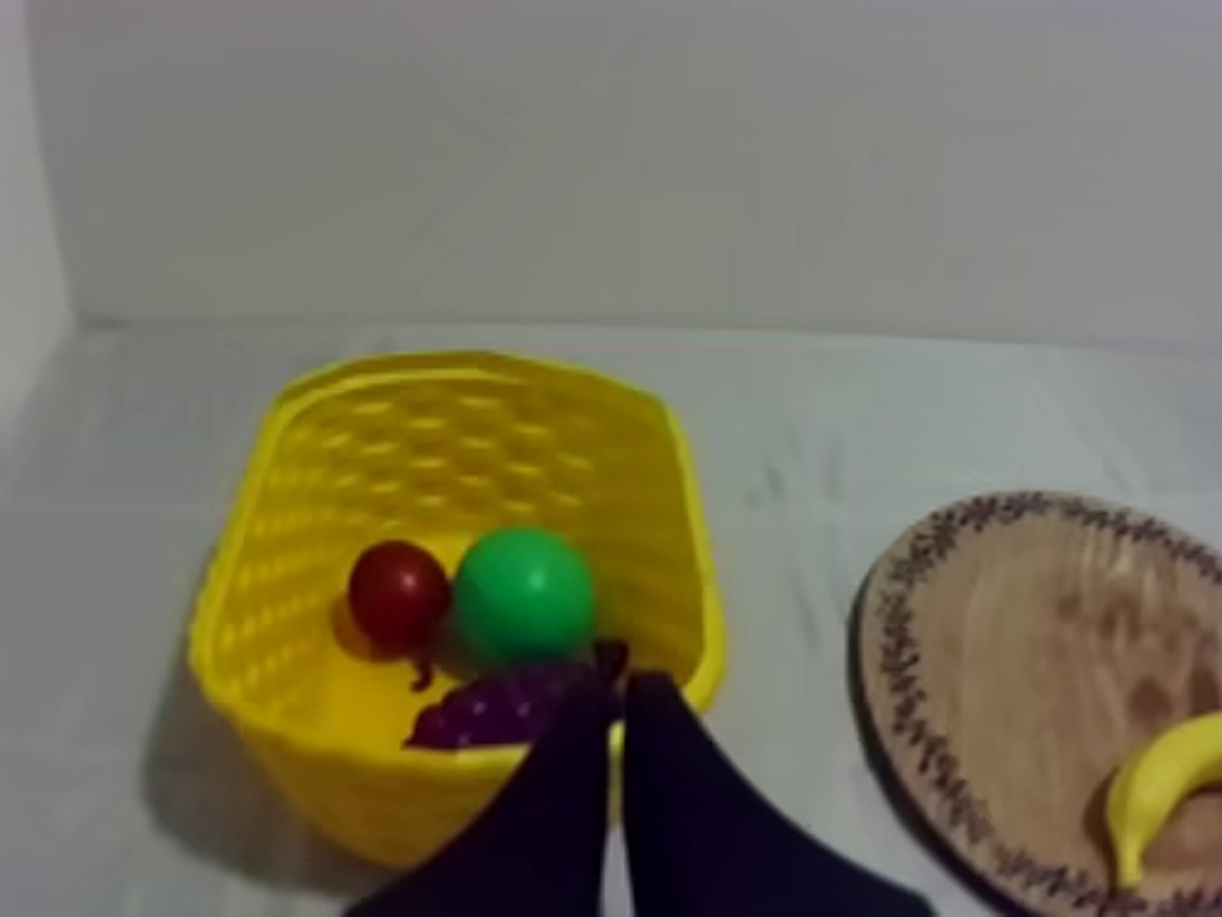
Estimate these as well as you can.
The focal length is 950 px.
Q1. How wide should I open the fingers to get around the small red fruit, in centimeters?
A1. About 4.6 cm.

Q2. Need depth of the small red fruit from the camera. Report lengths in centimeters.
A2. About 42.2 cm.

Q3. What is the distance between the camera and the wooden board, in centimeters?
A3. About 48.0 cm.

